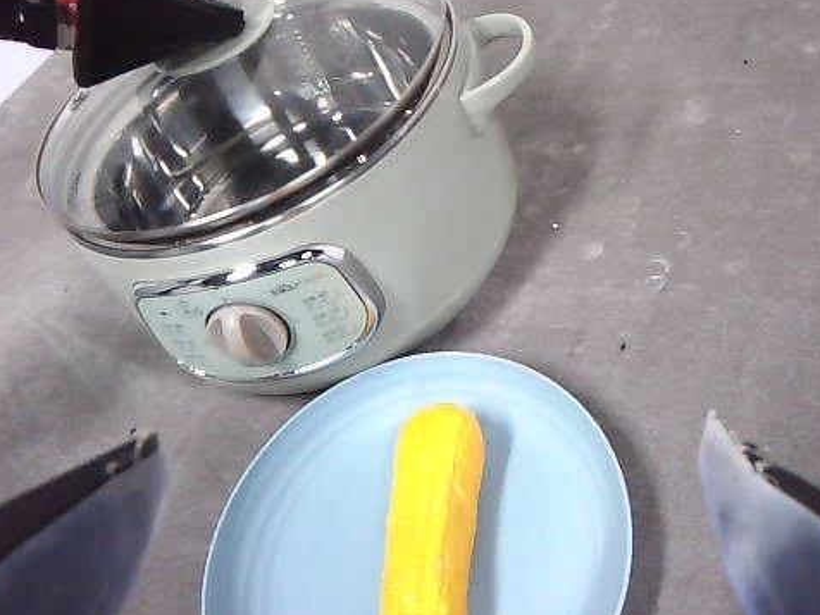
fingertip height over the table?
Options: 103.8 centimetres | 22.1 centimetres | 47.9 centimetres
22.1 centimetres
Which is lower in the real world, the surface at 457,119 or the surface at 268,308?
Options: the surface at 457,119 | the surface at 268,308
the surface at 268,308
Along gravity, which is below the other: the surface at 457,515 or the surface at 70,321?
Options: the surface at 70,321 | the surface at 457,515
the surface at 70,321
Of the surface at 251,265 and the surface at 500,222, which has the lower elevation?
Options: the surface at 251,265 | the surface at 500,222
the surface at 500,222
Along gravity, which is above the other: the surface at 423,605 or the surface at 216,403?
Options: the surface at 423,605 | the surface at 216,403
the surface at 423,605
